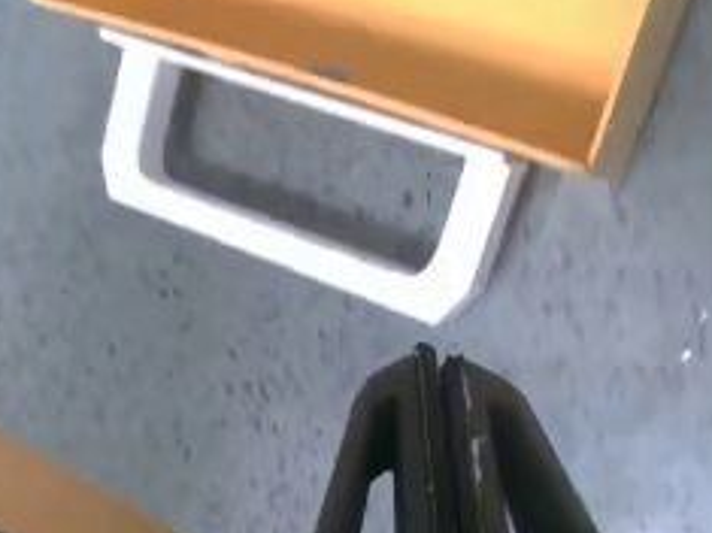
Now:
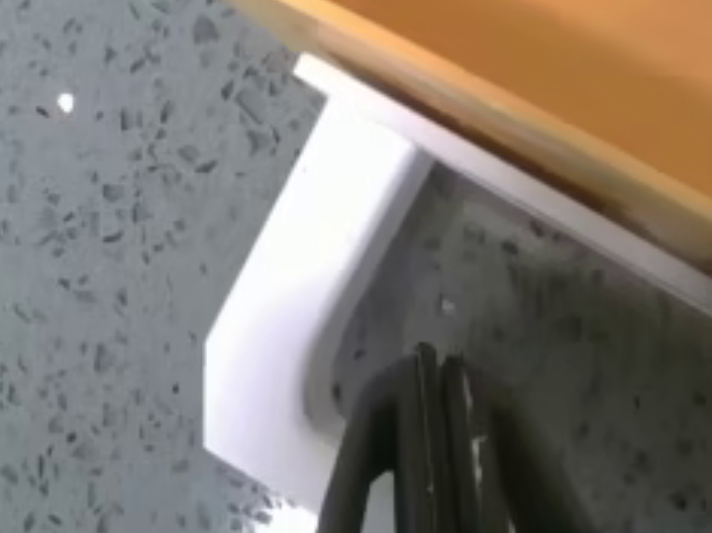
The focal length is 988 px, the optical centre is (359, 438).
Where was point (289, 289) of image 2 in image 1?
[124, 123]
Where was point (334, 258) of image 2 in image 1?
[137, 106]
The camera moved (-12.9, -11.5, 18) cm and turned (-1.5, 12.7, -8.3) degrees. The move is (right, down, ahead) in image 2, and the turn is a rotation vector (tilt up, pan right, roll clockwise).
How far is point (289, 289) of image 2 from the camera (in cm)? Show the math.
Match in image 1: (124, 123)
Lens distortion: small
Corrected for the turn = (124, 123) rotated by (1.5, -12.7, 8.3) degrees = (-71, 18)
Disparity in x = -71 − 289 = -360 px
Pixels from centre = -71 − 359 = -430 px
Depth = (focal length × move right − pixels from centre × move ahead) ÷ disparity = (988 × (-12.9) − (-430) × 18) ÷ (-360) = (-12745.2 − (-7740)) ÷ (-360) = -5005.2 ÷ (-360) = 13.9 cm
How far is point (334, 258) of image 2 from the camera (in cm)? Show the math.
Match in image 1: (137, 106)
Lens distortion: small
Corrected for the turn = (137, 106) rotated by (1.5, -12.7, 8.3) degrees = (-53, 3)
Disparity in x = -53 − 334 = -387 px
Pixels from centre = -53 − 359 = -412 px
Depth = (focal length × move right − pixels from centre × move ahead) ÷ disparity = (988 × (-12.9) − (-412) × 18) ÷ (-387) = (-12745.2 − (-7416)) ÷ (-387) = -5329.2 ÷ (-387) = 13.8 cm
